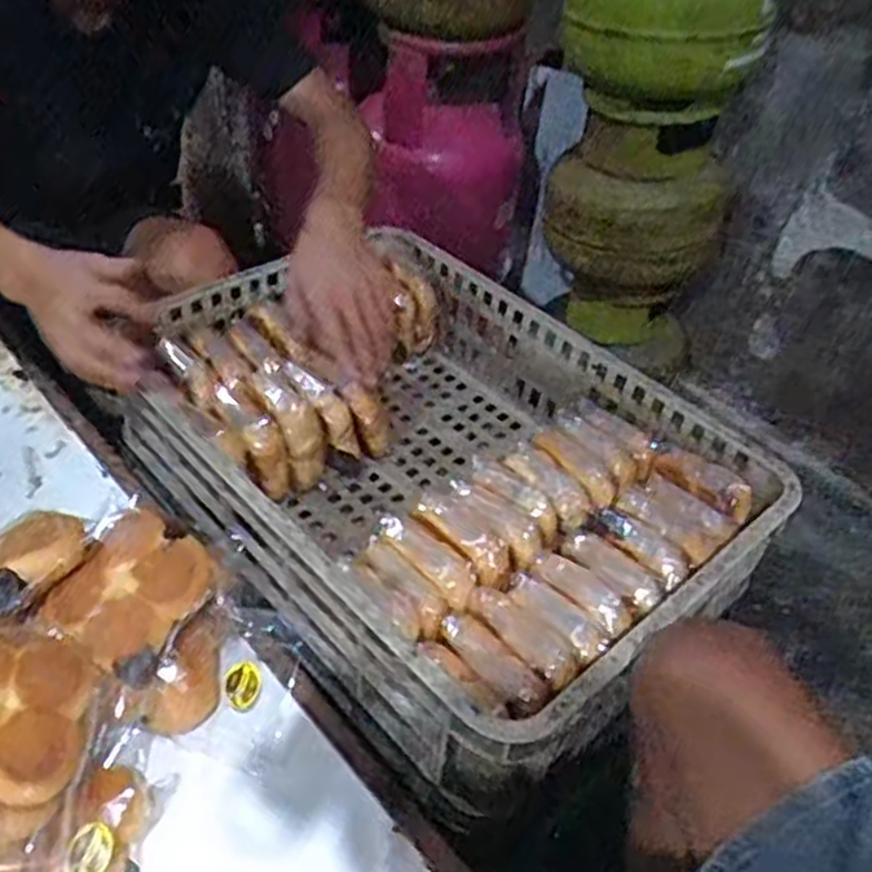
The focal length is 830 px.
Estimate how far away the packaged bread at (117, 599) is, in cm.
66.3
